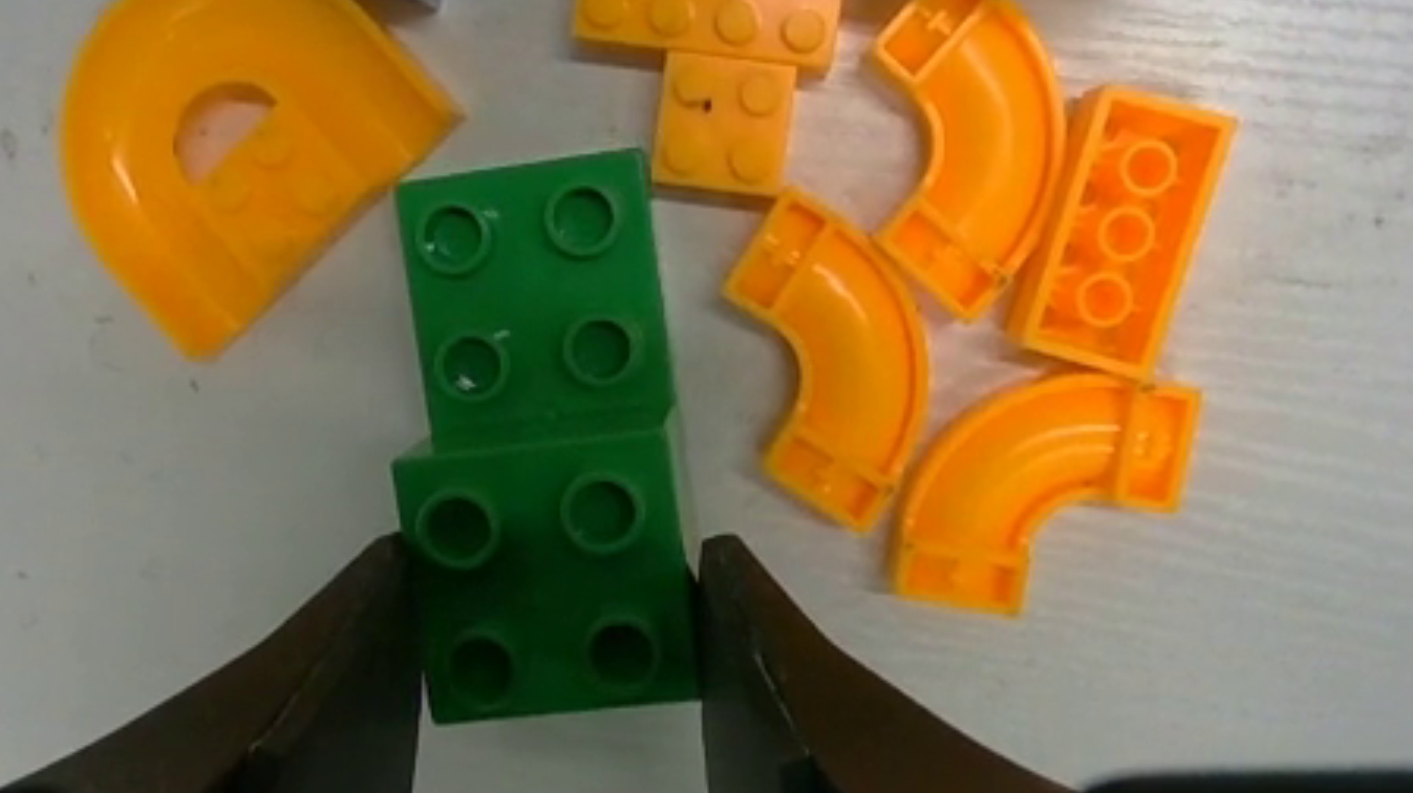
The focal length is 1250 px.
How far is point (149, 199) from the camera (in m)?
0.161
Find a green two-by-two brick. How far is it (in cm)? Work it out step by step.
Location: (542, 505)
Edges: (510, 167), (557, 709)
Apparent span = sqrt((557 - 510)^2 + (709 - 167)^2) = 544 px
Actual span ≈ 6.4 cm
Depth = focal length * actual span / apparent span = 1250 * 6.4 / 544 = 14.7 cm
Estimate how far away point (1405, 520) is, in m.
0.157
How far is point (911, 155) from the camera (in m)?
0.156
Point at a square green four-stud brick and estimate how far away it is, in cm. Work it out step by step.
Location: (533, 253)
Edges: (414, 313), (658, 281)
Apparent span = sqrt((658 - 414)^2 + (313 - 281)^2) = 246 px
Actual span ≈ 3.0 cm
Depth = focal length * actual span / apparent span = 1250 * 3.0 / 246 = 15.2 cm
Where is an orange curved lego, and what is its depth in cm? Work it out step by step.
Location: (256, 29)
Edges: (111, 11), (330, 238)
Apparent span = sqrt((330 - 111)^2 + (238 - 11)^2) = 315 px
Actual span ≈ 4.0 cm
Depth = focal length * actual span / apparent span = 1250 * 4.0 / 315 = 15.9 cm
